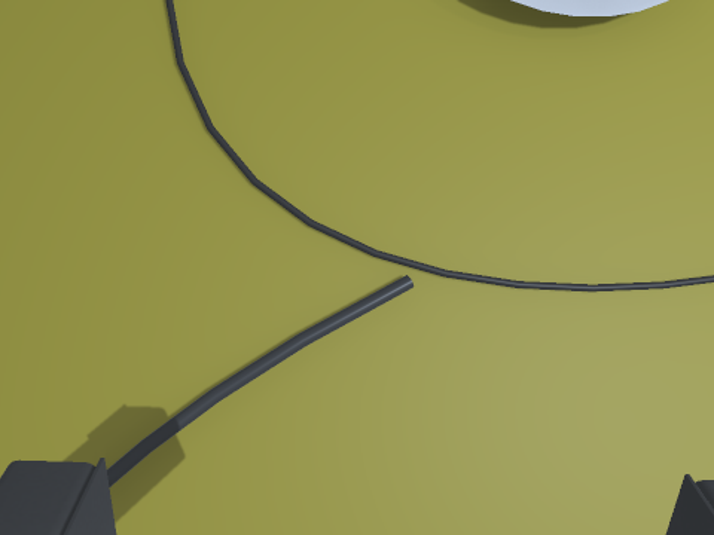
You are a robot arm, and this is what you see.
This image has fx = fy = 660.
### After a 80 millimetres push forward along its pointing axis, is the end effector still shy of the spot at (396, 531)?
yes

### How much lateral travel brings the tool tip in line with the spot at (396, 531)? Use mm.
right: 17

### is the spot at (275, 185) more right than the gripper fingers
no

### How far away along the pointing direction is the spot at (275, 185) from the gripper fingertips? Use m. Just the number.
0.20

